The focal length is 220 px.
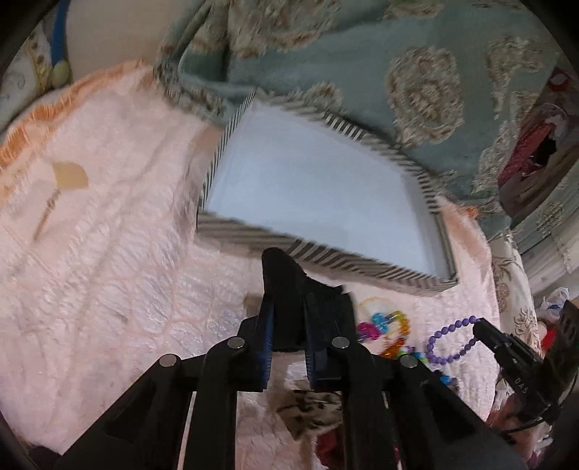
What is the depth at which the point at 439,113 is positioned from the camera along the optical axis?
1.017 ft

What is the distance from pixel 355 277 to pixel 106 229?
238 mm

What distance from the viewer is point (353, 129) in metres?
0.307

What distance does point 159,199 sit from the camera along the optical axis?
15.9cm

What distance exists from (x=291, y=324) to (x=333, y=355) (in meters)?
0.036

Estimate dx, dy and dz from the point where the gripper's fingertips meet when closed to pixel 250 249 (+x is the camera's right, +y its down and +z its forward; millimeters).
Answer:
(-32, -29, 53)

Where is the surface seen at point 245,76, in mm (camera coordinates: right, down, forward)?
(-67, -255, 266)

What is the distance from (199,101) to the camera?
9.99 inches

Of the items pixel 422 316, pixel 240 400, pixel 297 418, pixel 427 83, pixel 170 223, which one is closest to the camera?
pixel 297 418

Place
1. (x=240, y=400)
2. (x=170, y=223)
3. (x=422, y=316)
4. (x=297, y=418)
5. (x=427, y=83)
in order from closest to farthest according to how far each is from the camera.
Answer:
(x=297, y=418), (x=240, y=400), (x=170, y=223), (x=422, y=316), (x=427, y=83)

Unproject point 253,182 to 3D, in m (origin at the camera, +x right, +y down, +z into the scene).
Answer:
(-0.037, -0.062, 0.219)

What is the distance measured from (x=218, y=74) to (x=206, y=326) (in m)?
0.355

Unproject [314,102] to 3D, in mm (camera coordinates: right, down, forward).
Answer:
(40, -229, 309)

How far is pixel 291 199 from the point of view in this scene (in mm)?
229

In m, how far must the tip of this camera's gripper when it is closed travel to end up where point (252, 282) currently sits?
0.051

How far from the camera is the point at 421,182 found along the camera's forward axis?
35.3 centimetres

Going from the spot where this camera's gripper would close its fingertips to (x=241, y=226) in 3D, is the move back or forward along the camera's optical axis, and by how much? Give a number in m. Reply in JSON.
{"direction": "forward", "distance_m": 0.028}

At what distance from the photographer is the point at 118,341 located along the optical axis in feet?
0.318

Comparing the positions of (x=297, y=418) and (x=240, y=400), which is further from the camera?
(x=240, y=400)

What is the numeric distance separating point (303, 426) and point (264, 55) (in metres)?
0.414

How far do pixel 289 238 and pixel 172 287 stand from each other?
94 millimetres

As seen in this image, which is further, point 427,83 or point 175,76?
point 427,83

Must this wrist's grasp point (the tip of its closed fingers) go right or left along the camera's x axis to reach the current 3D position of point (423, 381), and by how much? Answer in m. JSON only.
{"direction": "right", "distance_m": 0.045}

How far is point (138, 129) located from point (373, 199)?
32.7 cm

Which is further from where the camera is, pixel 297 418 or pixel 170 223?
pixel 170 223

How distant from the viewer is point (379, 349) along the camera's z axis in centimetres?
18.6

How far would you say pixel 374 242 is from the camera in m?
0.253
